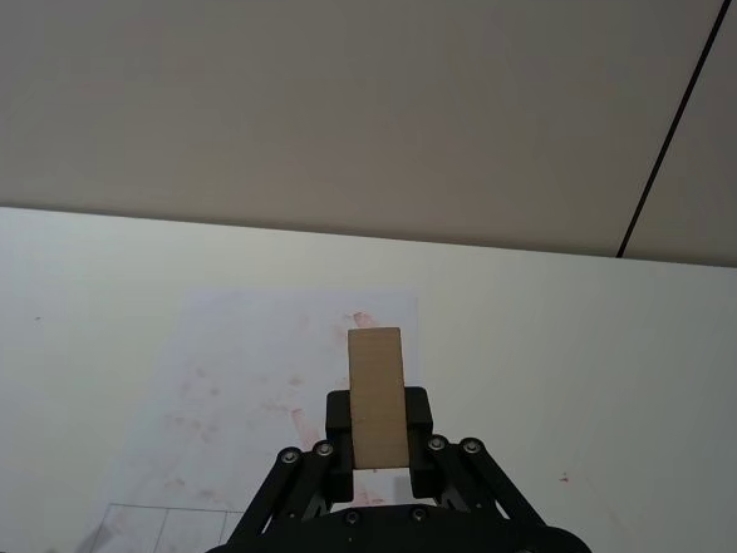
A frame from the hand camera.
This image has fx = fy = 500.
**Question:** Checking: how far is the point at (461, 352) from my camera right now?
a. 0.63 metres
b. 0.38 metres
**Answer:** b.

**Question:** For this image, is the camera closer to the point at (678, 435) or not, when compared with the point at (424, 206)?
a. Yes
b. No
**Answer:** a.

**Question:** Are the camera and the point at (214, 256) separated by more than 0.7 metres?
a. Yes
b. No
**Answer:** b.

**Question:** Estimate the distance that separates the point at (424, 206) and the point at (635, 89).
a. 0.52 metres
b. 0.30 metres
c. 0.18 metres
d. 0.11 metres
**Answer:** c.

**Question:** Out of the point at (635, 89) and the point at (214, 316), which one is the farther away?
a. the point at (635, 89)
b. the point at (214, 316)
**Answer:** b.

